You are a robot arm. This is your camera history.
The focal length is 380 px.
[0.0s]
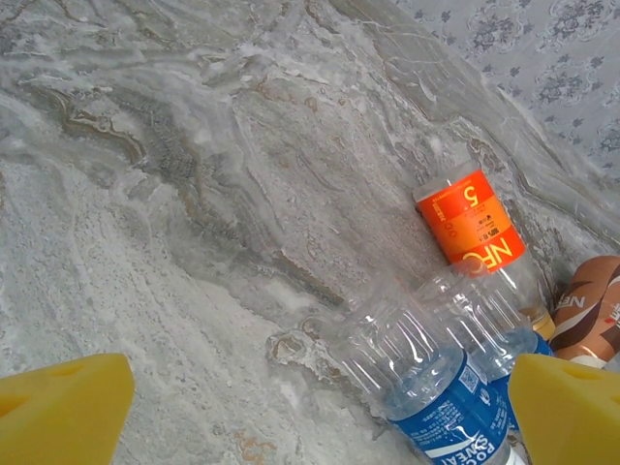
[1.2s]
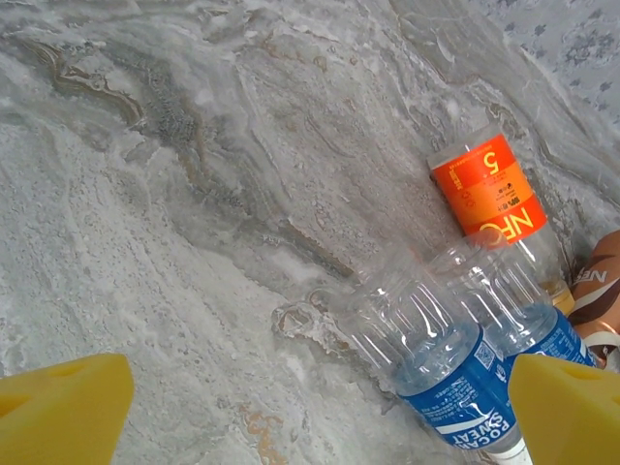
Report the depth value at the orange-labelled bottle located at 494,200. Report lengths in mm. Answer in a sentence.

From the viewpoint of this photo, the orange-labelled bottle located at 494,200 is 277 millimeters away.

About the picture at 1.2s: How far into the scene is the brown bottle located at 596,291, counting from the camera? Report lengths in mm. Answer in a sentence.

The camera is separated from the brown bottle located at 596,291 by 319 millimeters.

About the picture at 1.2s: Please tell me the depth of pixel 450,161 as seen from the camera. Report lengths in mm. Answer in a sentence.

Pixel 450,161 lies at roughly 286 millimeters from the camera.

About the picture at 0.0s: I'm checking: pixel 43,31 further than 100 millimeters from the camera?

yes

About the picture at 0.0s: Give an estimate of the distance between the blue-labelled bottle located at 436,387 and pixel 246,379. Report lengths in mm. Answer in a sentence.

The straight-line distance between the blue-labelled bottle located at 436,387 and pixel 246,379 is 117 millimeters.

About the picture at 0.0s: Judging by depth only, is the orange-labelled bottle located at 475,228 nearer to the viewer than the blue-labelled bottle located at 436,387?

no

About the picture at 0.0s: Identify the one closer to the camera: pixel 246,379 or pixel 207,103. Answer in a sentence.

Of pixel 246,379 and pixel 207,103, the one in front from the camera's view is pixel 246,379.

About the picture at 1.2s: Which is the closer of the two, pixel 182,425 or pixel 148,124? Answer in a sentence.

Pixel 182,425 and pixel 148,124 differ in depth, and the closer of them is pixel 182,425.

